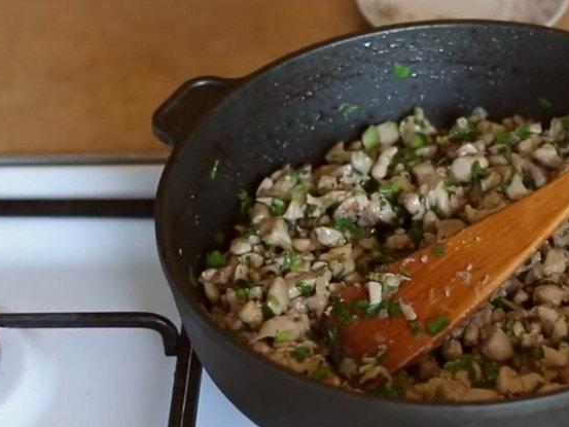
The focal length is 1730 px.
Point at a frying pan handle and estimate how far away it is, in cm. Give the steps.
Pixel: (189, 106)
Endpoints: (155, 134), (241, 79)
Apparent span = sqrt((241 - 155)^2 + (134 - 79)^2) = 102 px
True span ≈ 4.9 cm
Depth = focal length * true span / apparent span = 1730 * 4.9 / 102 = 83.1 cm
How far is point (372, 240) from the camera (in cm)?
85.6
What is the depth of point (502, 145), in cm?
87.4
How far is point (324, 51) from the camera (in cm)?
86.1
